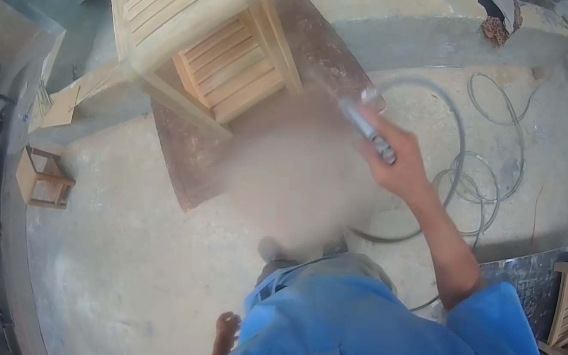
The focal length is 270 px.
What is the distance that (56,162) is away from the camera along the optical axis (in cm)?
189.8

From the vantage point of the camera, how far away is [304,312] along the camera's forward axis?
1.115 ft

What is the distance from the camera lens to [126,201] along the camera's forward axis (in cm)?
166.0

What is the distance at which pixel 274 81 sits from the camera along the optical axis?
687 mm

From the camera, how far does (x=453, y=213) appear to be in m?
1.220

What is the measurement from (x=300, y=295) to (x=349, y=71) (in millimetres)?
681

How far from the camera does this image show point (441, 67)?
4.527ft

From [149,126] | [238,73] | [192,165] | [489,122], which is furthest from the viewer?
[149,126]

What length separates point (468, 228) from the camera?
115.2 centimetres

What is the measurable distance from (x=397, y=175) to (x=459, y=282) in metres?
0.184

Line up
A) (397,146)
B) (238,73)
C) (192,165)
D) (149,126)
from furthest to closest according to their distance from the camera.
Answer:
(149,126), (192,165), (238,73), (397,146)

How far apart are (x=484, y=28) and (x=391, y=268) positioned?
55.05 inches

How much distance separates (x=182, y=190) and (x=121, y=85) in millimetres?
995

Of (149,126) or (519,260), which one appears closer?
(519,260)

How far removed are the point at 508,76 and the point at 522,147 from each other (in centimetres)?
52.5

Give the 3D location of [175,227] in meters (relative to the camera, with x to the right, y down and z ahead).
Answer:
(-0.677, 0.315, 1.532)

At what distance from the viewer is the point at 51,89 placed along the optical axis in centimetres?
170.3

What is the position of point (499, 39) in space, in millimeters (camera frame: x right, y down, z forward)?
(1228, -775, 963)

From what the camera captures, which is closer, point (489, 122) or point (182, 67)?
point (182, 67)

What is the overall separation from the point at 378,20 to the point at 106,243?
7.602 feet

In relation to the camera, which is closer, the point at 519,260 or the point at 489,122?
the point at 519,260

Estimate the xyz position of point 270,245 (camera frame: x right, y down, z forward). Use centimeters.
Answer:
(-7.3, 36.0, 137.7)

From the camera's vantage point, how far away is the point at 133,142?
1.627m
